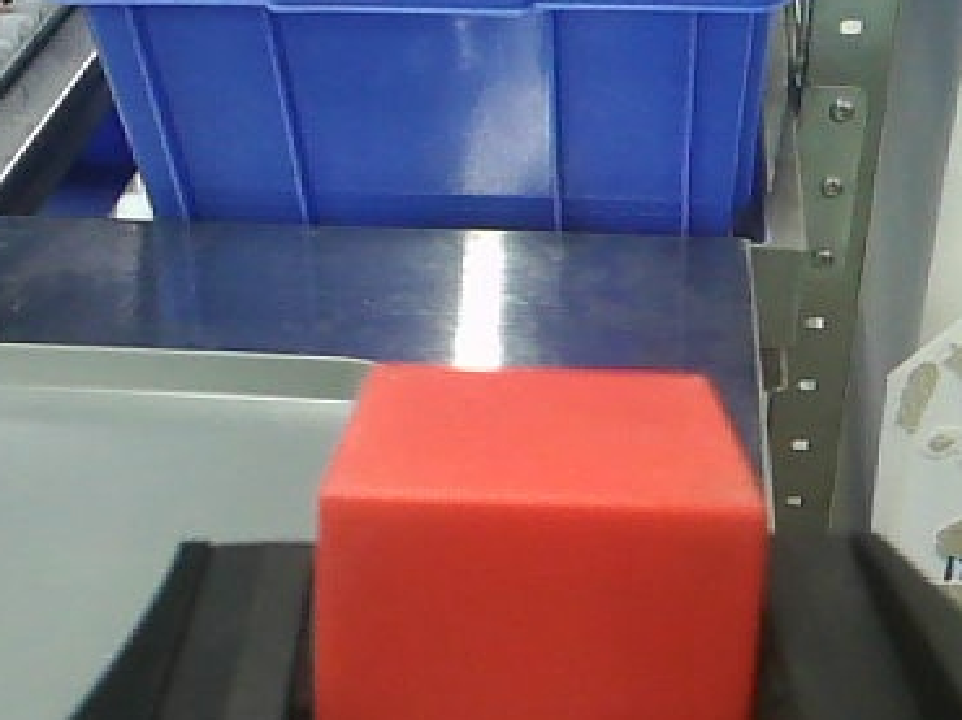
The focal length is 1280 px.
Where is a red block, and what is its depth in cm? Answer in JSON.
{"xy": [542, 560], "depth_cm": 9.1}
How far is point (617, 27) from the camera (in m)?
0.606
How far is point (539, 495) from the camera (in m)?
0.090
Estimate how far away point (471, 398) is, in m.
0.104
